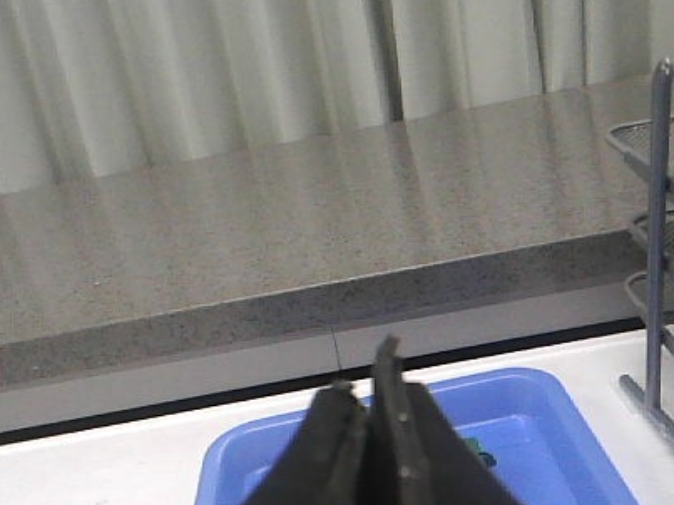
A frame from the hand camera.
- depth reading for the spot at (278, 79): 1280 millimeters
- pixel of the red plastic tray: red plastic tray not visible
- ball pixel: ball not visible
